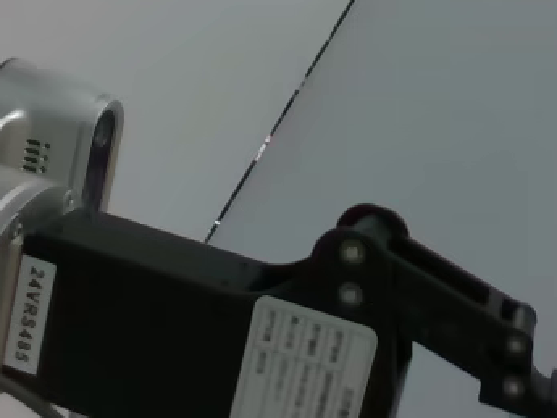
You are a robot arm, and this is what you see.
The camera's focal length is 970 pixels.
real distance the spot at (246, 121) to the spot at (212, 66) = 63 mm.
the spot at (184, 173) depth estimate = 875 mm.
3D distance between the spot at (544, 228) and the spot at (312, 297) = 455 mm.
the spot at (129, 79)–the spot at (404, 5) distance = 261 mm.
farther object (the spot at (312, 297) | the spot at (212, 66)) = The spot at (212, 66).
